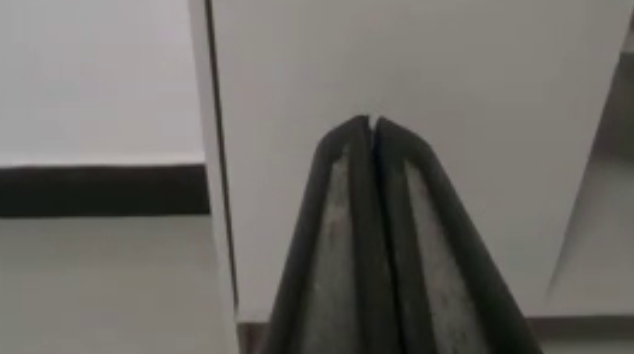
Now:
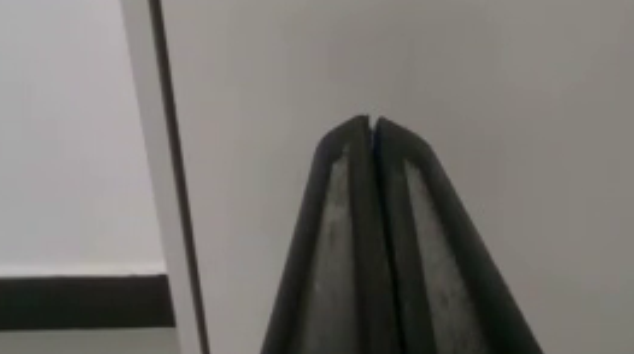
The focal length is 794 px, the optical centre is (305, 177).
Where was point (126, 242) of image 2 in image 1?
[165, 133]
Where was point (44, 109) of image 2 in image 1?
[93, 11]
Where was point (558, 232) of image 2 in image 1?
[486, 37]
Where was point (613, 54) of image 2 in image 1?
out of view
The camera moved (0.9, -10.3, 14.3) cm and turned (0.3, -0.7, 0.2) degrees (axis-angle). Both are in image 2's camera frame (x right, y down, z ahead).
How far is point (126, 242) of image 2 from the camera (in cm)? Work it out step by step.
Match in image 1: (165, 133)
Lens distortion: small
Without the rotation = (165, 133) rotated by (-0.3, 0.7, -0.2) degrees = (175, 138)
Parallax in y = 138 − 242 = -104 px
Pixels from centre = 138 − 177 = -39 px
Depth = (focal length × move down − pixels from centre × move ahead) ÷ parallax = (794 × (-10.3) − (-39) × 14.3) ÷ (-104) = (-8178.2 − (-557.7)) ÷ (-104) = -7620.5 ÷ (-104) = 73.3 cm
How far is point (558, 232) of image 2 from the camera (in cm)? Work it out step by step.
Match in image 1: (486, 37)
Lens distortion: small
Without the rotation = (486, 37) rotated by (-0.3, 0.7, -0.2) degrees = (496, 40)
Parallax in y = 40 − 232 = -192 px
Pixels from centre = 40 − 177 = -137 px
Depth = (focal length × move down − pixels from centre × move ahead) ÷ parallax = (794 × (-10.3) − (-137) × 14.3) ÷ (-192) = (-8178.2 − (-1959.1)) ÷ (-192) = -6219.1 ÷ (-192) = 32.4 cm
